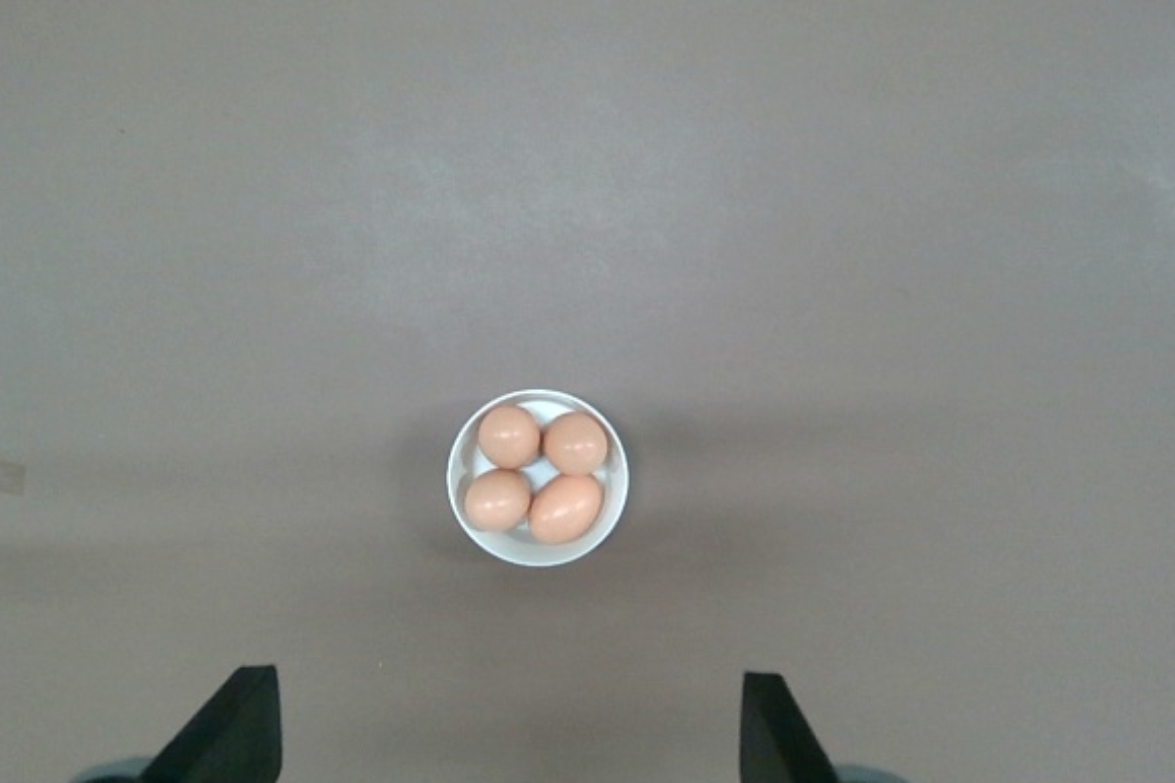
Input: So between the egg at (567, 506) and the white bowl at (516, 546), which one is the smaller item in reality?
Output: egg
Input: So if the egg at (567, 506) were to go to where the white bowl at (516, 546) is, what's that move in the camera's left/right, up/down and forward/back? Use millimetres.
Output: 35 to the left, 30 down and 20 forward
